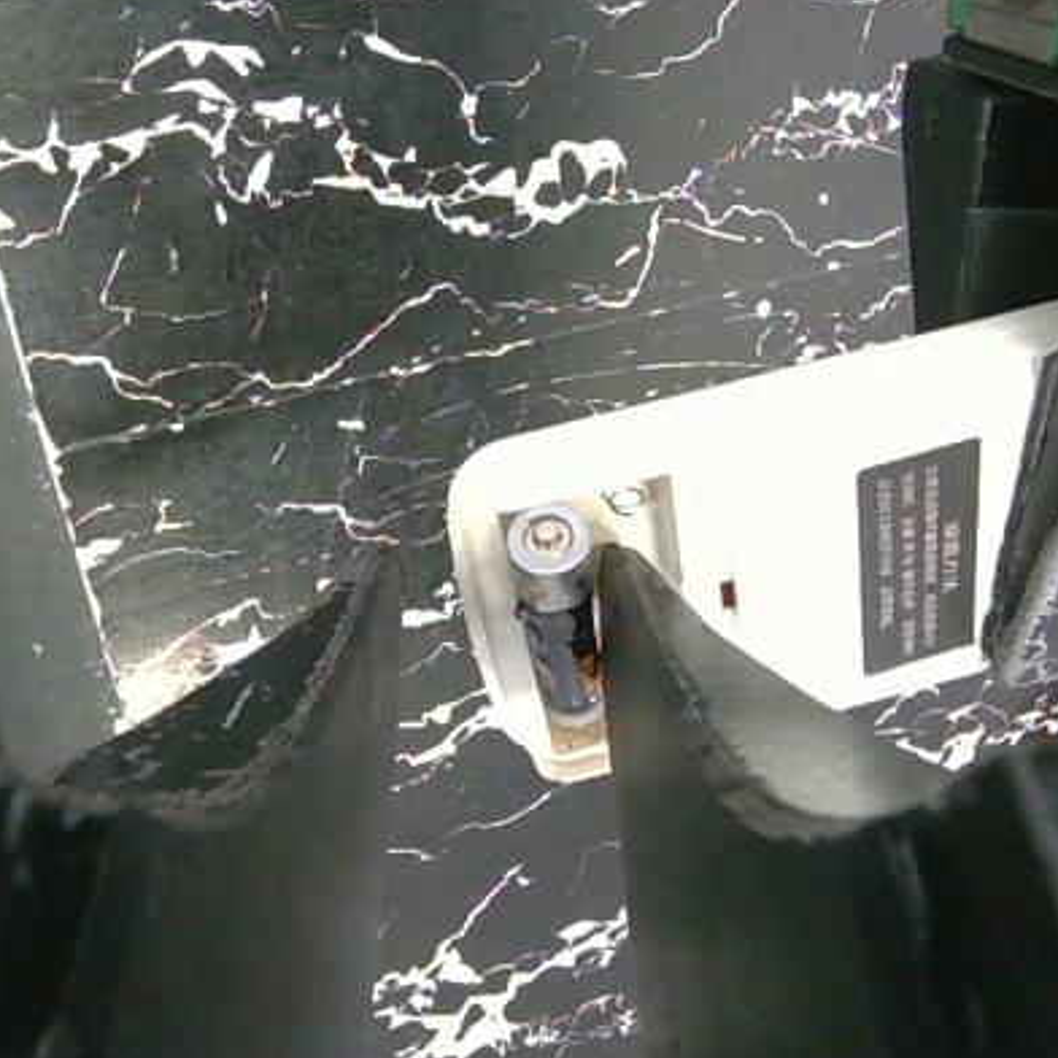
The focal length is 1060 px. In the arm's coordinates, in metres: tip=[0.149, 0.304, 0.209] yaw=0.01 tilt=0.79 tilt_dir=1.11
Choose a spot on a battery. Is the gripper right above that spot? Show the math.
Battery: pixel (546, 535)
Spot straight below the gripper: (505, 570)
Gap right in the image ≈ -0.002 m
Gap up in the image ≈ 0.009 m
Image right, in the arm's axes = (cos(yaw), sin(yaw)) = (cos(0.01), sin(0.01)) = (1.000, 0.010)
Image up, in the arm's axes = (-sin(yaw), cos(yaw)) = (-0.010, 1.000)
Move = gap right × image right + gap up × image up = -0.002 × (1.000, 0.010) + 0.009 × (-0.010, 1.000) = (-0.002, 0.009) m
New position = tip + move = (0.149, 0.304) + (-0.002, 0.009) = (0.147, 0.313) m
Distance to move = √((-0.002)² + 0.009²) = 0.009 m
Lined up (within 0.02 m)? 0.009 < 0.02, so yes
